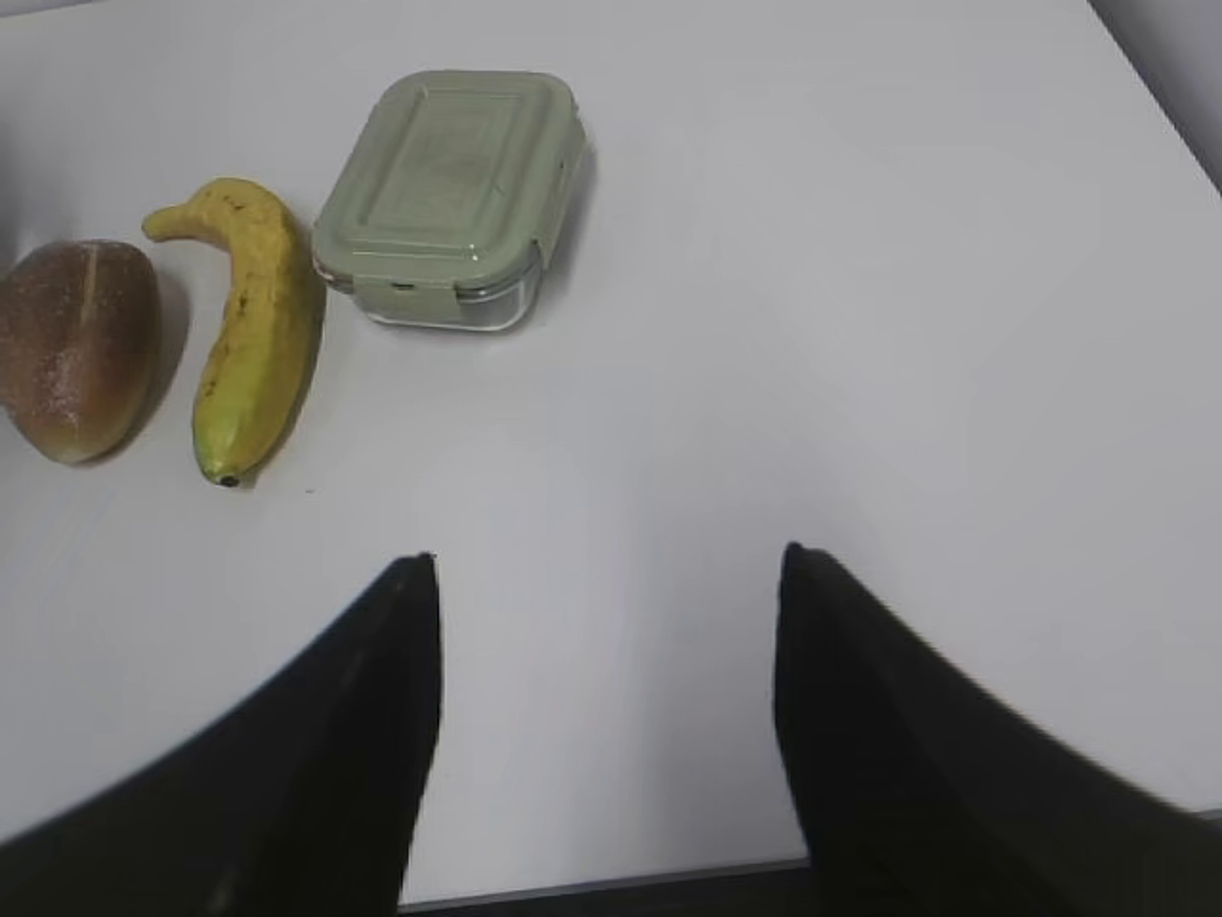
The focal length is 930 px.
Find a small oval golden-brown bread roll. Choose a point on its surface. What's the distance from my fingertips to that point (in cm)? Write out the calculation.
Where the fingertips would meet: at (606, 619), depth ~ 12.1 cm
Small oval golden-brown bread roll: at (75, 346), depth ~ 40.3 cm
Forward = object depth - fingertip depth = 40.3 - 12.1 = 28.2 cm
Right of the fingertips ~ -22.9 cm
Down from the fingertips ~ -5.8 cm
Total distance = sqrt(forward**2 + right**2 + down**2) = sqrt(28.2**2 + (-22.9)**2 + (-5.8)**2) = 36.8 cm
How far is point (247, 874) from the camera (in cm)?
6.0
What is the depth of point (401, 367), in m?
0.445
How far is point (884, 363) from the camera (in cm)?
41.6
